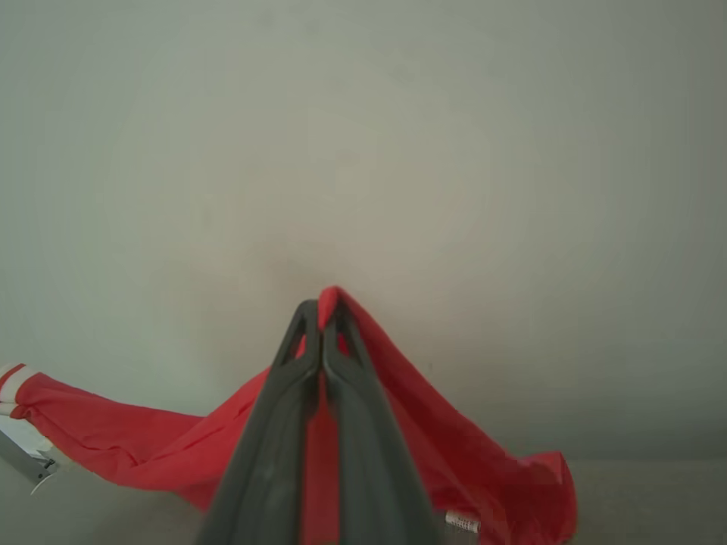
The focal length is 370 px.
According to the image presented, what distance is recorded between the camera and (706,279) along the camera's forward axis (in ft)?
0.99

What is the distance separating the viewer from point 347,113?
0.30m

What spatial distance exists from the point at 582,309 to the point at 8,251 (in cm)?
74.6

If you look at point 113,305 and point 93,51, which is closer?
point 93,51

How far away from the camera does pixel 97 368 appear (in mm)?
607

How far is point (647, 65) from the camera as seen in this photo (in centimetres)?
24.6

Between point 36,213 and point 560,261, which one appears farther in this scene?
point 36,213

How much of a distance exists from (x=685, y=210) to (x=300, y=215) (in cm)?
30.5

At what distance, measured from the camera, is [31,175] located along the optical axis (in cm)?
42.0

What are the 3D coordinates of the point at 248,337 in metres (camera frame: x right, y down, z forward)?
(-0.152, 0.085, 0.468)

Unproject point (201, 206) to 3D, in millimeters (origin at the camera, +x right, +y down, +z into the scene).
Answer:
(-170, -69, 382)

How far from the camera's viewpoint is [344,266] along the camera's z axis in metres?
0.38

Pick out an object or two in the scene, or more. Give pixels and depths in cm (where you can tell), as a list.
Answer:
- small white label (460, 520)
- pale wall (335, 137): 31.4 cm

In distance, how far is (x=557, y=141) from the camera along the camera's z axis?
0.28 m

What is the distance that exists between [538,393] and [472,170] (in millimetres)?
253

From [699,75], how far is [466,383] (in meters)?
0.32

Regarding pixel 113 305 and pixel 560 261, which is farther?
pixel 113 305

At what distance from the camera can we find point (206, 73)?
31.2 cm
